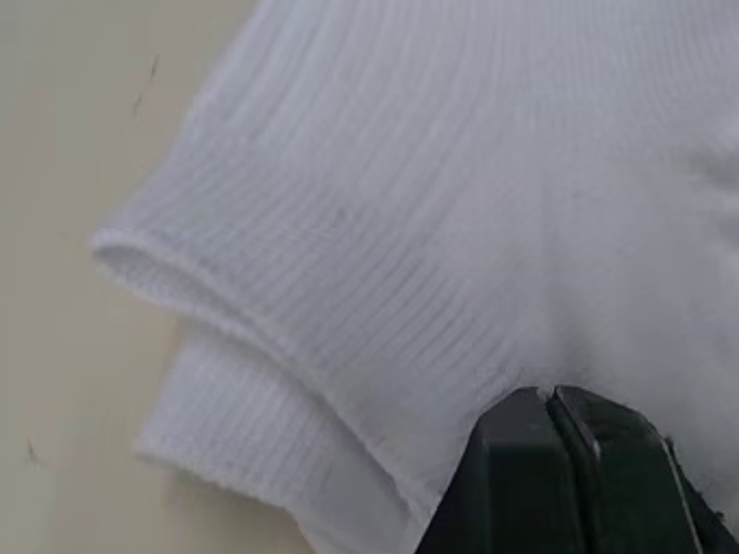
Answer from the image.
The real-world distance between the spot at <151, 424> and the spot at <461, 468> is approximately 2 inches.
Taking depth into account, the spot at <224, 363> and the spot at <709, 166> are 2 inches apart.
The distance between the lens and the spot at <22, 474> is 4 inches.
The spot at <151, 424> lies at roughly 4 inches from the camera.
Looking at the spot at <709, 166> and the spot at <461, 468>, the camera sits closer to the spot at <461, 468>.
The camera sees the spot at <605, 292> at a depth of 4 inches.
